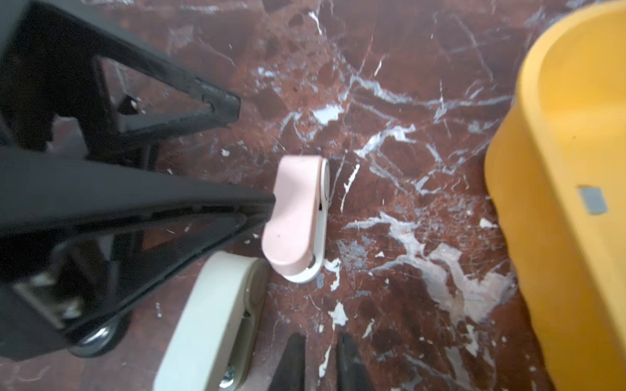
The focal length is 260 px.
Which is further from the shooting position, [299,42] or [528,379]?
[299,42]

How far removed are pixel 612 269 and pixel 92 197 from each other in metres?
0.139

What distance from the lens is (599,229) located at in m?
0.132

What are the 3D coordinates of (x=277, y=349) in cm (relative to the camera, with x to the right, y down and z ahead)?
(-1.8, 7.6, 13.9)

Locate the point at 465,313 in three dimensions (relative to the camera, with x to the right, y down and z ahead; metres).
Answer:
(0.078, 0.056, 0.131)

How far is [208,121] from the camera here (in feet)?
0.471

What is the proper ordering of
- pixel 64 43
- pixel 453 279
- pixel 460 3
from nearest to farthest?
1. pixel 64 43
2. pixel 453 279
3. pixel 460 3

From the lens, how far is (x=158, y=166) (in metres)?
0.194

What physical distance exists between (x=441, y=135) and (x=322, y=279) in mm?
114

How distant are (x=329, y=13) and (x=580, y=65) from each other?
17.6cm

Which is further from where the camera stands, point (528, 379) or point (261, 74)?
point (261, 74)

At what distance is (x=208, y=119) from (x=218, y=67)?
10.4 centimetres

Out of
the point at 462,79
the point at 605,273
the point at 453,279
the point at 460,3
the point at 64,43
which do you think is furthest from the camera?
the point at 460,3

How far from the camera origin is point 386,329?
13.4cm

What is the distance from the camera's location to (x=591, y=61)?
0.402 feet

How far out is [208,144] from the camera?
0.195m

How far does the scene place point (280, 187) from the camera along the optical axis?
0.432ft

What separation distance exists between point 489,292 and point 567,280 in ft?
0.151

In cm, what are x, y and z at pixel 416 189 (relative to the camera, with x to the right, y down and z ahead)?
(6.3, -0.3, 15.8)

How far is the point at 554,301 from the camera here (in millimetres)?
100

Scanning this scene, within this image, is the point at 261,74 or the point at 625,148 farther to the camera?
the point at 261,74

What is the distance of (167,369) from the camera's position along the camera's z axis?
4.24 inches

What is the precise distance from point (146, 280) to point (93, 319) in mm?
19
